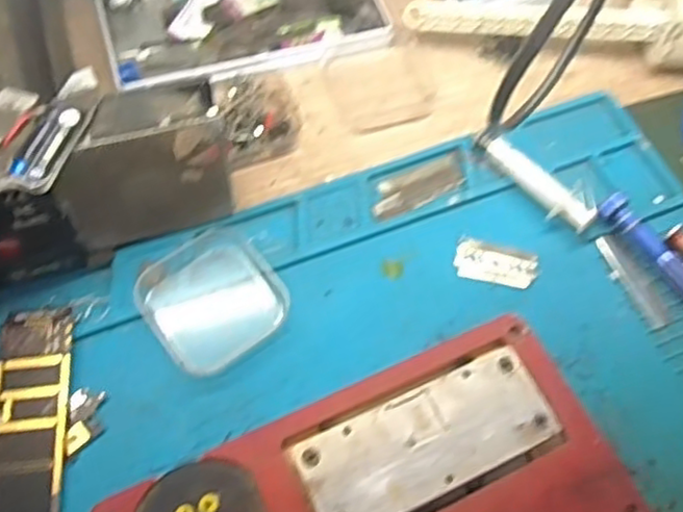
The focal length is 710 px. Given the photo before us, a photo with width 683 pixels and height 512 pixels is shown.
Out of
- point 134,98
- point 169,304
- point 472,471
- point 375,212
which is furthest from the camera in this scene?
point 375,212

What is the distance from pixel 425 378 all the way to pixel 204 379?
11.1cm

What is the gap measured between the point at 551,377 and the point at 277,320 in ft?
0.453

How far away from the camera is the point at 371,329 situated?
363mm

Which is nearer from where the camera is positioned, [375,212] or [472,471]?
[472,471]

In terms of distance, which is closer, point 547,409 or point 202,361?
point 547,409

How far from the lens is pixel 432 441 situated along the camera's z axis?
0.275m

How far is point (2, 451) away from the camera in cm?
31.6

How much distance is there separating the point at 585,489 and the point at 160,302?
0.211 m

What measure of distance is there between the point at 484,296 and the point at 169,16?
270 mm

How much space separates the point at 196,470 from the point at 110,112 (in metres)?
0.157

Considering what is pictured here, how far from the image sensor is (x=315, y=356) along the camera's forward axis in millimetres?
357

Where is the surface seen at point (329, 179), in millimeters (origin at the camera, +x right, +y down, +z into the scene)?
(-7, -44, 405)

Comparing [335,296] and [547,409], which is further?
[335,296]

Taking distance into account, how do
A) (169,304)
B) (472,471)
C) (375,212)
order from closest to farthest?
(472,471), (169,304), (375,212)

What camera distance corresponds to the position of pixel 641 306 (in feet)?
1.207

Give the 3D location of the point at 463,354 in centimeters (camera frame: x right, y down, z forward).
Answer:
(5.2, 4.2, 30.0)

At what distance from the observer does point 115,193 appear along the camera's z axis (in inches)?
13.55

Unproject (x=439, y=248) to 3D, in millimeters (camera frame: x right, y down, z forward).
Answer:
(53, -4, 380)

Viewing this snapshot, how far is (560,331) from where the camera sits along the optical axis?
36.0 cm

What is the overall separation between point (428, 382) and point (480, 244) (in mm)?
119

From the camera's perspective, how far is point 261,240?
37.2 cm

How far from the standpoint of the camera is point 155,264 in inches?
14.20
